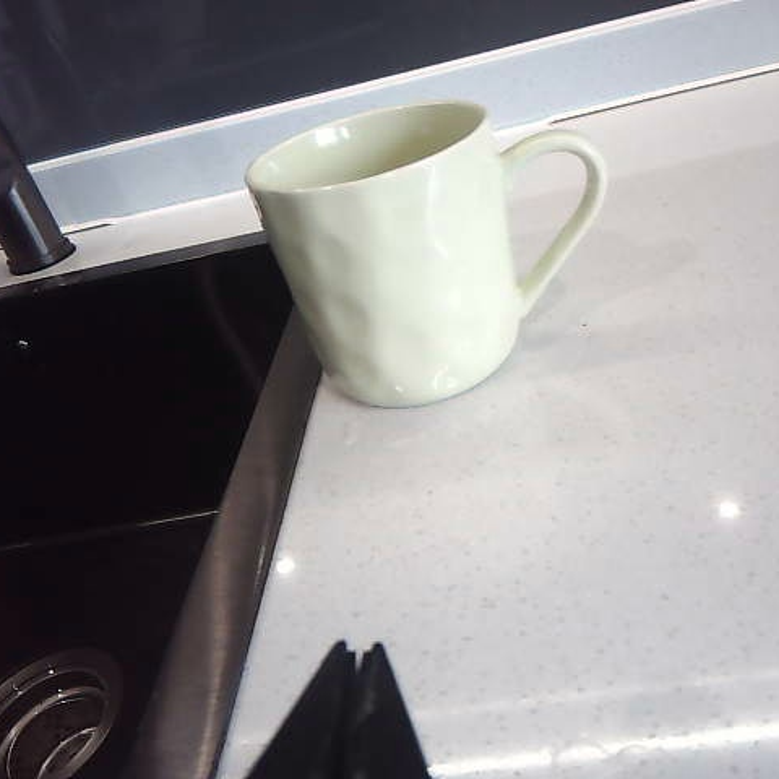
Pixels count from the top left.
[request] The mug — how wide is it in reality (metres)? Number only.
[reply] 0.12
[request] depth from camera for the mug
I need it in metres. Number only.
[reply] 0.25
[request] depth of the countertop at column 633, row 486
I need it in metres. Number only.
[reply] 0.22
